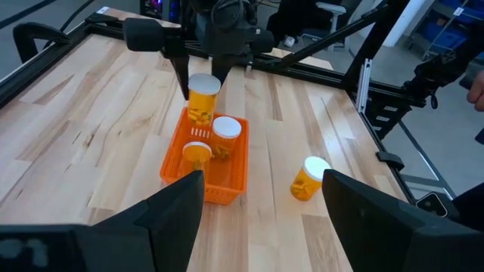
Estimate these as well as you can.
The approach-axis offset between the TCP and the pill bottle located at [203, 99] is 23 cm.
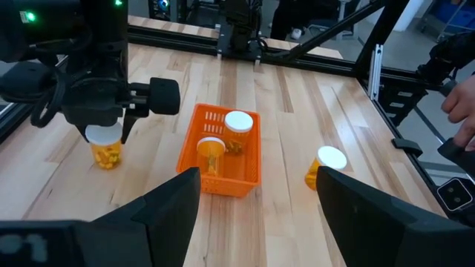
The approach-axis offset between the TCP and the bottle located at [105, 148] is 20 cm.
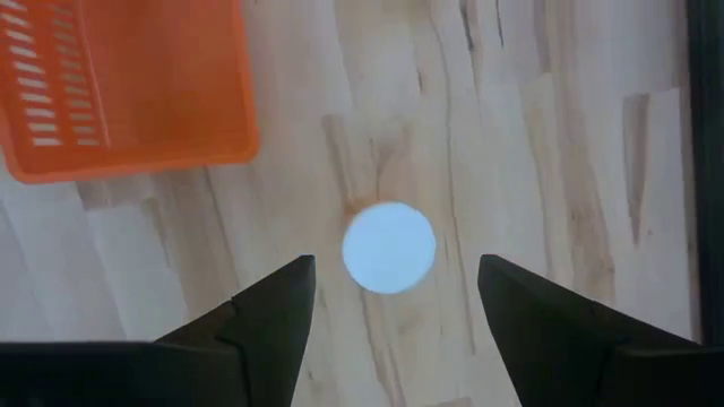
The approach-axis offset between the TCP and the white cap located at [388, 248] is 6 cm.
